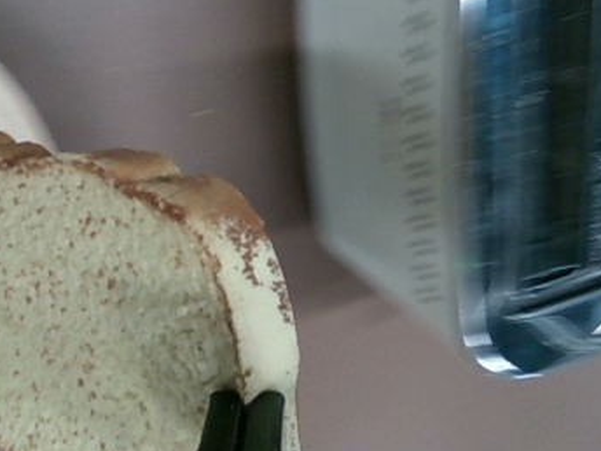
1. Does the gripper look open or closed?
Closed, or nearly so
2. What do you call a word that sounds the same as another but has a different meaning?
It is called a homophone.
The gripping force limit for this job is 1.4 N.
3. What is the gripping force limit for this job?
The gripping force limit is 1.4 N.
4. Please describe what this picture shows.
A speckled slice of bread is seen close up beside a pale appliance with a shiny metal top, with dark gripper tips at the bottom edge.
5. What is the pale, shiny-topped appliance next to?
It is next to a slice of bread.
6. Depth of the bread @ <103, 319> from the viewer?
177mm
